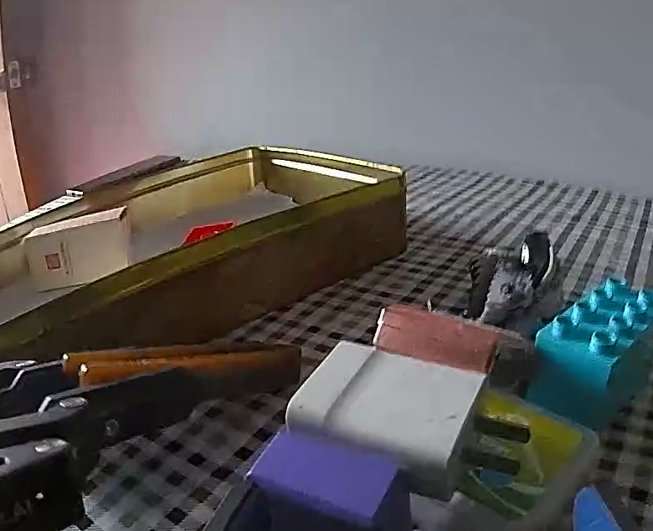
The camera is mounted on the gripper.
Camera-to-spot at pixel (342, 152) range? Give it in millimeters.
Somewhere near 622 mm.
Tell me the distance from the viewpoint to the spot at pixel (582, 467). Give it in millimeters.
Around 128 mm.
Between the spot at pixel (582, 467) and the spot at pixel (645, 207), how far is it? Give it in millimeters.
I'd say 379 mm.
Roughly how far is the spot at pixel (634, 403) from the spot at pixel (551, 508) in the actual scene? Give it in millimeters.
91 mm or so.
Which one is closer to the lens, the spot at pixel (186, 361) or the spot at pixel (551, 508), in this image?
The spot at pixel (551, 508) is closer to the camera.
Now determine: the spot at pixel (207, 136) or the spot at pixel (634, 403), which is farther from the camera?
The spot at pixel (207, 136) is the more distant one.
